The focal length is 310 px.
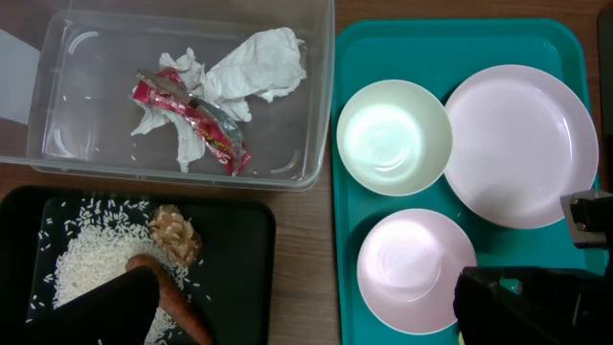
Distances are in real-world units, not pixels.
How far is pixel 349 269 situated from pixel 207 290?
156mm

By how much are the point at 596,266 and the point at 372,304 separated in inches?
10.55

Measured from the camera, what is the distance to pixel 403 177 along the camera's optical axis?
0.35m

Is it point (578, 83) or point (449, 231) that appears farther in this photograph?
point (578, 83)

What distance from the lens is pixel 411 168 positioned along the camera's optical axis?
1.159 ft

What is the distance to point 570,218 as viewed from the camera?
0.23m

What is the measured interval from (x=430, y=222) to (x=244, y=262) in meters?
0.20

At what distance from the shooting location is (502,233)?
355 millimetres

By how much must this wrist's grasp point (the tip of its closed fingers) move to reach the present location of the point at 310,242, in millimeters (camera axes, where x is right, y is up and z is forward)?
(4, -44, 253)

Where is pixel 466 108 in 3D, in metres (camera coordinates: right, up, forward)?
(0.188, 0.076, 0.365)

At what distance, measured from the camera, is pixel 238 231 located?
0.34 meters

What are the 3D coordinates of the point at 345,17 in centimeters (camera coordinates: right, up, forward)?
(4.6, 19.0, 37.8)

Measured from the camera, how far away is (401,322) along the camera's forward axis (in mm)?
305

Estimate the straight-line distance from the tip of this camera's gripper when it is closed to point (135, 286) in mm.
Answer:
47

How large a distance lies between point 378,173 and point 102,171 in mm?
305

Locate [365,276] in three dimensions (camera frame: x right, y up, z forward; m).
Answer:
(0.059, -0.105, 0.316)

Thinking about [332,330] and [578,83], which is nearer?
[332,330]

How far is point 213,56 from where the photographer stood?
360mm

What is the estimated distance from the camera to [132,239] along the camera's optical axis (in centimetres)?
33.8

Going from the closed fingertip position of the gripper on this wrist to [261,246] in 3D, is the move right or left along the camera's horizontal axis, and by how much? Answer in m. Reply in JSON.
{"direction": "left", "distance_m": 0.051}

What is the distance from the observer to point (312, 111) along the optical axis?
0.35 m

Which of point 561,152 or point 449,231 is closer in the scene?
point 449,231

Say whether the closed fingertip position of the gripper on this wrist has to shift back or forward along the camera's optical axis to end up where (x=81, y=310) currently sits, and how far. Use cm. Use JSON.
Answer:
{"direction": "back", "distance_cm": 3.0}

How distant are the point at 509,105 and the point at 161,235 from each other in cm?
42.4

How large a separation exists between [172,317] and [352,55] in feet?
1.15
